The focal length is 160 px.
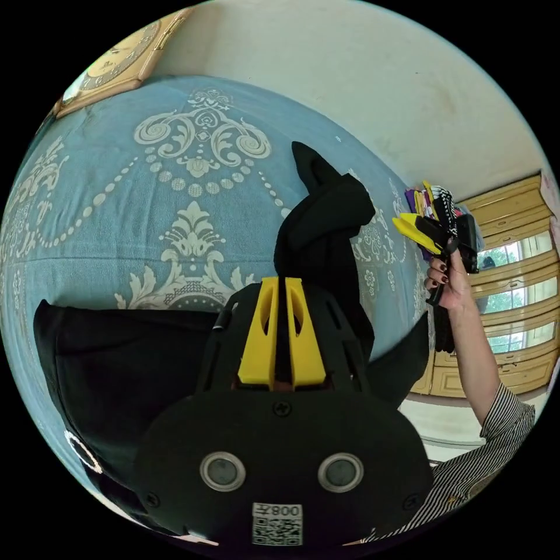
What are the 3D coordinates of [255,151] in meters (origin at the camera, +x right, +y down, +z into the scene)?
(-0.045, -0.233, 0.231)

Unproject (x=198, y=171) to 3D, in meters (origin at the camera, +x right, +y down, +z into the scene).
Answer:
(-0.117, -0.159, 0.181)

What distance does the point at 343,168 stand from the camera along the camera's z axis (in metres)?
0.360

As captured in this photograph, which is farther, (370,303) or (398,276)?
(398,276)

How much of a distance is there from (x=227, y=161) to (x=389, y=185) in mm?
712

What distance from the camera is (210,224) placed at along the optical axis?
185mm

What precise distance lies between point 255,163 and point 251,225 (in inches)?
4.80

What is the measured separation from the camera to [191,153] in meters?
0.176

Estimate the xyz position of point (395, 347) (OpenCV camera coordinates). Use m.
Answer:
(0.308, 0.170, 0.360)

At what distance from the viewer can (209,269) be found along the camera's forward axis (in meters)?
0.179

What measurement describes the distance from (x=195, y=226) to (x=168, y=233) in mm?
34

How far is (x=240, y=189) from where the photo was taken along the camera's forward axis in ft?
0.692

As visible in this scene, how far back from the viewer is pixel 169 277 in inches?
6.09

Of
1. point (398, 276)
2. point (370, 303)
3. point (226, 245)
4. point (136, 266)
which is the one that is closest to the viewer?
point (136, 266)

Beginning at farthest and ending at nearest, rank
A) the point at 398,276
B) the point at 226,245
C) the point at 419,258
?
1. the point at 419,258
2. the point at 398,276
3. the point at 226,245

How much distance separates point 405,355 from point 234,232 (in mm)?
541

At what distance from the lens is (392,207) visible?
19.93 inches

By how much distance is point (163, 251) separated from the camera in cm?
15.4

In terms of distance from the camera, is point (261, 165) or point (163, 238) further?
point (261, 165)

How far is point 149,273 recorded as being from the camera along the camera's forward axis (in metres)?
0.144

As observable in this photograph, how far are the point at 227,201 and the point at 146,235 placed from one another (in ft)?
0.374

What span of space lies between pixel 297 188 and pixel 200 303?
247mm

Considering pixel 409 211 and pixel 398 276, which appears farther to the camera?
pixel 409 211
